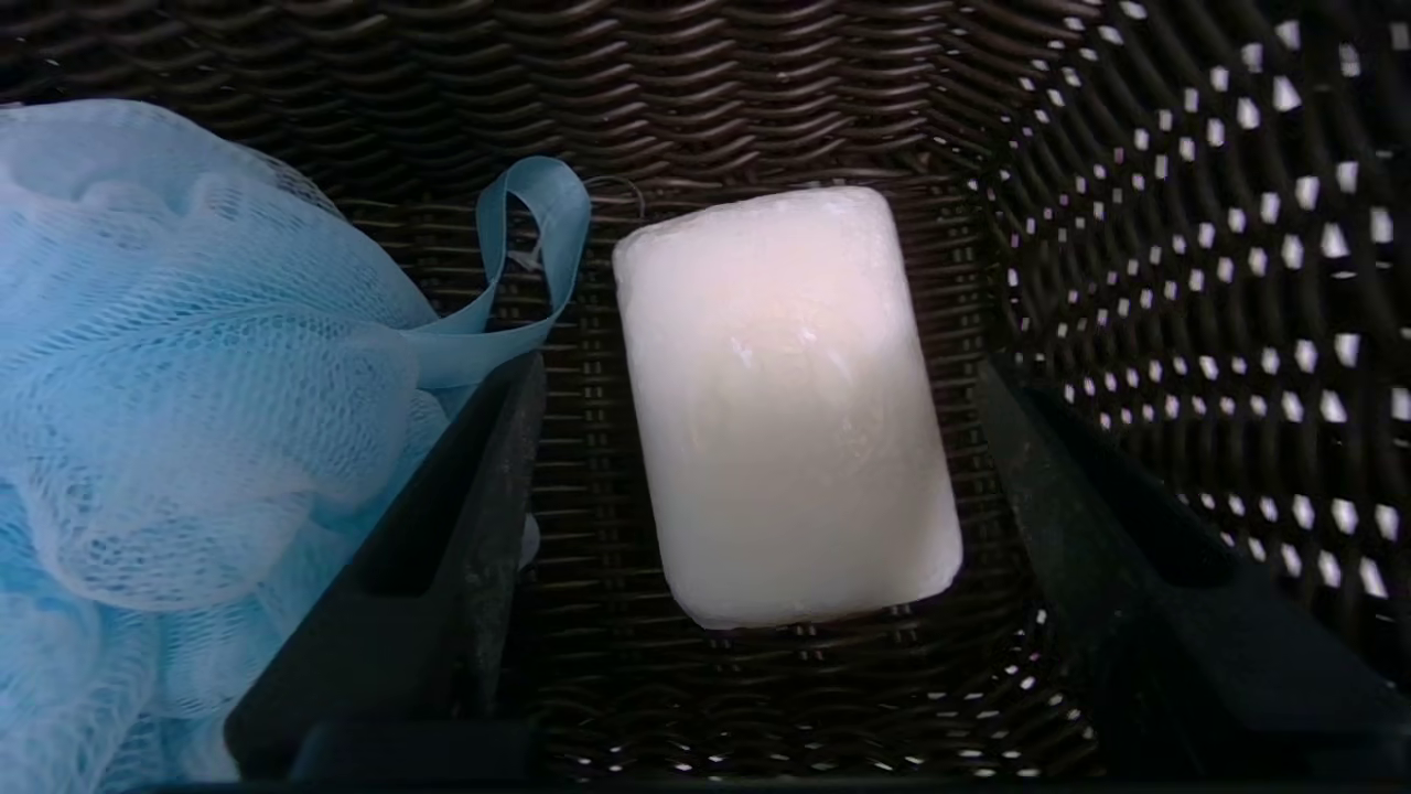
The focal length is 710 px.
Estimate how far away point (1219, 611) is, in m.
0.071
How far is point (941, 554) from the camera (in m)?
0.140
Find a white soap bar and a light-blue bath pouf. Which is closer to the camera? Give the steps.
White soap bar: at (788, 401), depth ≈ 14.1 cm
Light-blue bath pouf: at (176, 375), depth ≈ 8.6 cm
Compare the depths: 8.6 < 14.1
Answer: light-blue bath pouf
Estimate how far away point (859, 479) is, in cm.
14.0
